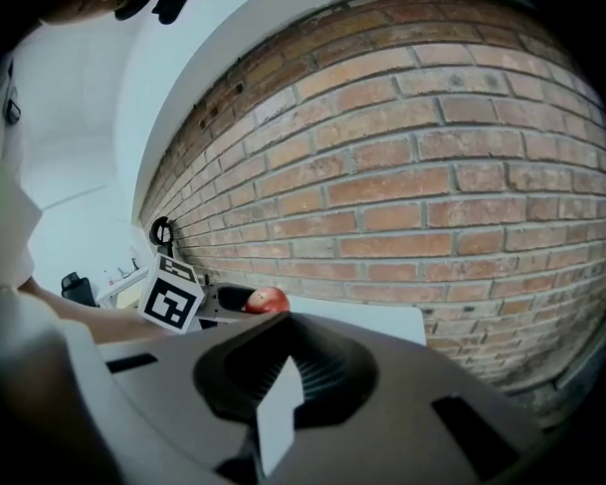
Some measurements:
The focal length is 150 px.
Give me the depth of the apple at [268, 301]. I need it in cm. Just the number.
23.8
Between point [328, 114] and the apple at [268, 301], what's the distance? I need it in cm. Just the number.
35.4
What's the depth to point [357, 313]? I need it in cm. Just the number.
33.4
